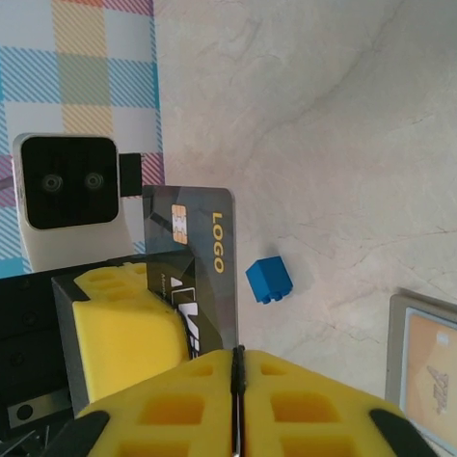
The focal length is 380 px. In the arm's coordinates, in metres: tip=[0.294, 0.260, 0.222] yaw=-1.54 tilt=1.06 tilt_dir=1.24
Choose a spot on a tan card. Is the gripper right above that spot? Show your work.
Tan card: pixel (435, 376)
Where the gripper would land: right of the picture
Error right in the picture ≈ -0.068 m
Error up in the picture ≈ -0.098 m
Picture right, in the arm's axes = (cos(yaw), sin(yaw)) = (cos(-1.54), sin(-1.54)) = (0.031, -1.000)
Picture up, in the arm's axes = (-sin(yaw), cos(yaw)) = (1.000, 0.031)
Move = error right × picture right + error up × picture up = -0.068 × (0.031, -1.000) + (-0.098) × (1.000, 0.031) = (-0.100, 0.065) m
Target = tip + move = (0.294, 0.260) + (-0.100, 0.065) = (0.194, 0.325) m
Length of the move = √((-0.100)² + 0.065²) = 0.119 m
Lined up (within 0.02 m)? 0.119 ≥ 0.02, so no
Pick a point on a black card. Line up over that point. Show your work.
Black card: pixel (202, 254)
Where the gripper would land: right of the picture
Error right in the picture ≈ -0.032 m
Error up in the picture ≈ 0.022 m
Picture right, in the arm's axes = (cos(yaw), sin(yaw)) = (cos(-1.54), sin(-1.54)) = (0.031, -1.000)
Picture up, in the arm's axes = (-sin(yaw), cos(yaw)) = (1.000, 0.031)
Move = error right × picture right + error up × picture up = -0.032 × (0.031, -1.000) + 0.022 × (1.000, 0.031) = (0.021, 0.033) m
Target = tip + move = (0.294, 0.260) + (0.021, 0.033) = (0.315, 0.293) m
Length of the move = √(0.021² + 0.033²) = 0.039 m
Lined up already (within 0.02 m)? 0.039 ≥ 0.02, so no
